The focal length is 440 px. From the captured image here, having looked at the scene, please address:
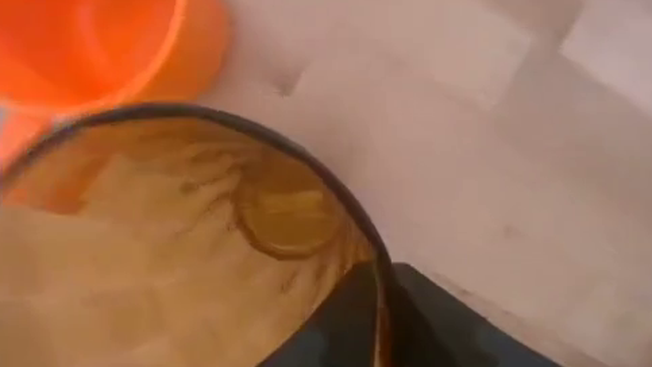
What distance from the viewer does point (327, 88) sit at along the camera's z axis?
0.770 ft

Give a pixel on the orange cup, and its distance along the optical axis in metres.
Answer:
(72,30), 0.222 metres

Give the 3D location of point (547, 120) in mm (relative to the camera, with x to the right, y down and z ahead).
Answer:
(124, -35, 240)

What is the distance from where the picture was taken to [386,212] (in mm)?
245

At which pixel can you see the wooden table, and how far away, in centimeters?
(564, 180), 24.5 centimeters

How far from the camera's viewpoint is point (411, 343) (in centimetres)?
8.5

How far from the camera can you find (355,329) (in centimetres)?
6.8

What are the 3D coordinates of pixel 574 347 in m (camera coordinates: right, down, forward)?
(0.155, 0.103, 0.261)

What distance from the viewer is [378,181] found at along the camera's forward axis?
0.243 m

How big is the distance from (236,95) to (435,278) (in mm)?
152

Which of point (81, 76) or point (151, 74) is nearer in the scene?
point (151, 74)

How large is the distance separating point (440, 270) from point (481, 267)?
2.4cm

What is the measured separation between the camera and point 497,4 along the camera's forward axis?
23.1cm

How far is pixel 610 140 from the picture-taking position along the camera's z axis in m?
0.243

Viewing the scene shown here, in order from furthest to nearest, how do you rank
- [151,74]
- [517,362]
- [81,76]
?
[81,76]
[151,74]
[517,362]

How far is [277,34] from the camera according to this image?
0.755ft

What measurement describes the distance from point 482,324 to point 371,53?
18.7 cm

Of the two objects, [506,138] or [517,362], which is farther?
[506,138]

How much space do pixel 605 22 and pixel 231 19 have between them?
0.200 metres
